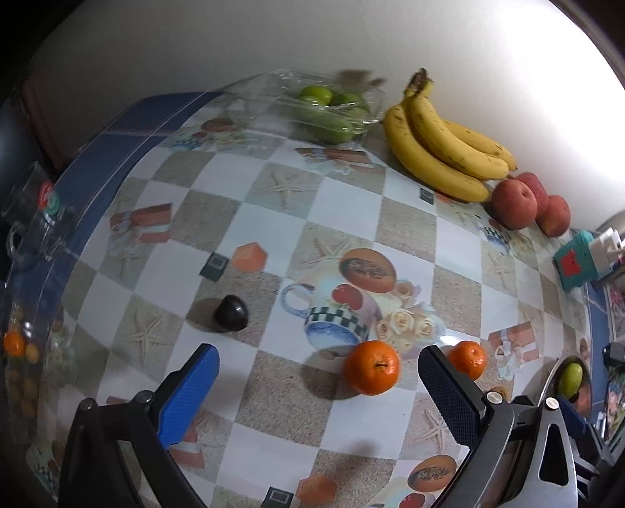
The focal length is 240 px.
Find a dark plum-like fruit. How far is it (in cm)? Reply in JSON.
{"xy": [231, 314], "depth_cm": 16.2}
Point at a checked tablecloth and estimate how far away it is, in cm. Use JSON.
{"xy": [344, 206], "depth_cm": 23.3}
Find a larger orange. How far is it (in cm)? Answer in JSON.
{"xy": [372, 367], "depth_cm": 14.6}
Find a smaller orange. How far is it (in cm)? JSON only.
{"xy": [467, 359], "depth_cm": 15.6}
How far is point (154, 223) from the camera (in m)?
0.204
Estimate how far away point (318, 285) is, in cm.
19.9
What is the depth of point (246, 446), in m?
0.141
